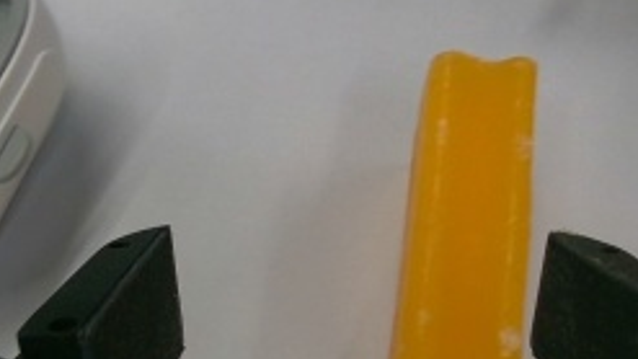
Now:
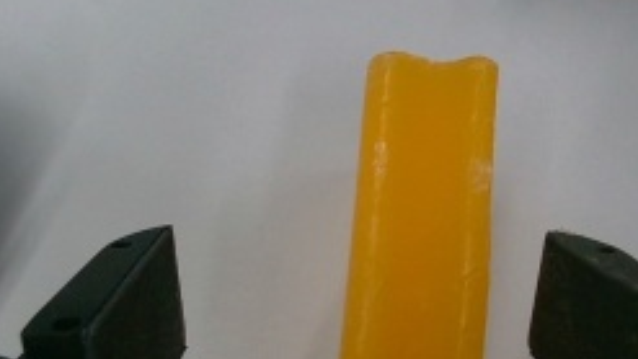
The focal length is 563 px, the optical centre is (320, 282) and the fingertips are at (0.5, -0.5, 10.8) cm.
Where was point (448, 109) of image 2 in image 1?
[497, 96]
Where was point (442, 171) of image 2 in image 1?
[492, 144]
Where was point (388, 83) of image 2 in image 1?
[448, 75]
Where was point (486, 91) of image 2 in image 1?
[528, 83]
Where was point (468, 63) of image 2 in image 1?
[513, 61]
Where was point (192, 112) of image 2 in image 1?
[259, 110]
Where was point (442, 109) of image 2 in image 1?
[492, 96]
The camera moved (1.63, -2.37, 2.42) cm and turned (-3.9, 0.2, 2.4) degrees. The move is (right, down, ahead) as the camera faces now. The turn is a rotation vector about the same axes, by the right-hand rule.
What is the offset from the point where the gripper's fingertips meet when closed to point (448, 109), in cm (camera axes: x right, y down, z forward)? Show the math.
In image 1: (497, 96)
Lens distortion: small
Corrected for the turn = (497, 96) rotated by (3.9, -0.2, -2.4) degrees = (490, 45)
Shift in y = 45 - 109 = -64 px
Pixels from centre = 45 - 282 = -237 px
Depth = (focal length * move down - pixels from centre * move ahead) / shift = (563 * (-2.37) - (-237) * 2.42) / (-64) = (-1334.31 - (-573.54)) / (-64) = -760.77 / (-64) = 11.9 cm
Right of the camera = (x - centre x) * depth / focal length = (448 - 320) * 11.9 / 563 = 2.7 cm
Down from the camera = (y - centre y) * depth / focal length = (109 - 282) * 11.9 / 563 = -3.7 cm
Offset = (right, down, depth) - fingertips = (2.7, -3.7, 11.9) - (0.5, -0.5, 10.8) = (2.2, -3.2, 1.1) cm
Between the fingers? no
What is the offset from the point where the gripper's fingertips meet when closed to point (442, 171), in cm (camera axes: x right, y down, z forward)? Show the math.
In image 1: (492, 144)
Lens distortion: small
Corrected for the turn = (492, 144) rotated by (3.9, -0.2, -2.4) degrees = (486, 96)
Shift in y = 96 - 171 = -75 px
Pixels from centre = 96 - 282 = -186 px
Depth = (focal length * move down - pixels from centre * move ahead) / shift = (563 * (-2.37) - (-186) * 2.42) / (-75) = (-1334.31 - (-450.12)) / (-75) = -884.19 / (-75) = 11.8 cm
Right of the camera = (x - centre x) * depth / focal length = (442 - 320) * 11.8 / 563 = 2.6 cm
Down from the camera = (y - centre y) * depth / focal length = (171 - 282) * 11.8 / 563 = -2.3 cm
Offset = (right, down, depth) - fingertips = (2.6, -2.3, 11.8) - (0.5, -0.5, 10.8) = (2.1, -1.8, 1.0) cm
Between the fingers? maybe
